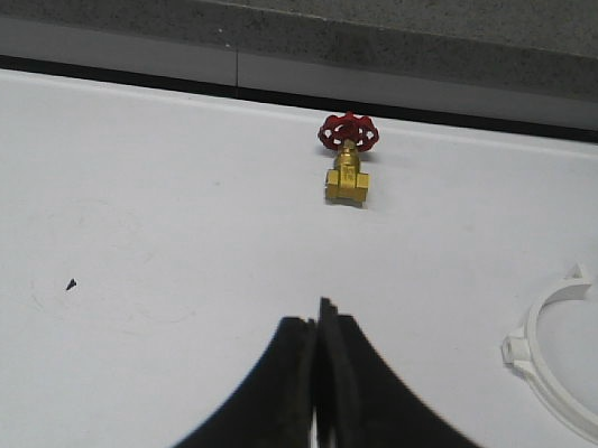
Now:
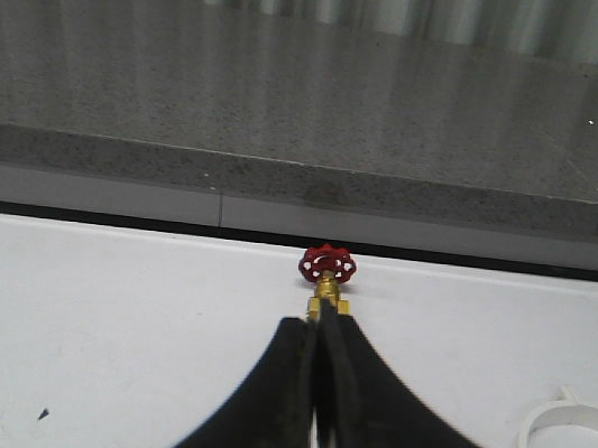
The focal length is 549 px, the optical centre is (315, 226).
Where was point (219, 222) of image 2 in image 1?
[236, 81]
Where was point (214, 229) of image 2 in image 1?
[232, 88]
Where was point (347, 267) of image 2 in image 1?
[369, 135]
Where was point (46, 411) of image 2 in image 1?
[73, 282]
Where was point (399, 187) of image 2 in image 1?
[432, 46]
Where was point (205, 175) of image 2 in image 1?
[219, 30]
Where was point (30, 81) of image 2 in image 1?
out of view
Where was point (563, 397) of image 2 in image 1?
[580, 274]
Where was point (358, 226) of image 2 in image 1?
[384, 88]
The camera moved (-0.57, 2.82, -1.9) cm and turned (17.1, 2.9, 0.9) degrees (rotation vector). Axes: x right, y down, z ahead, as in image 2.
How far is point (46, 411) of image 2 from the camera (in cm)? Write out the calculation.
Same point in image 1: (73, 282)
Lens distortion: small
Corrected for the turn = (73, 282) rotated by (-17.1, -2.9, -0.9) degrees = (19, 467)
Disparity in y = 467 - 411 = 56 px
Pixels from centre = 467 - 226 = 241 px
Depth = (focal length * move down - pixels from centre * move ahead) / disparity = (549 * 2.82 - 241 * (-1.9)) / 56 = (1548.18 - (-457.9)) / 56 = 2006.08 / 56 = 35.8 cm
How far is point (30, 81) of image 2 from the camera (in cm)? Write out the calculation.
Same point in image 1: out of view, so can't triangulate
Depth: about 58.9 cm
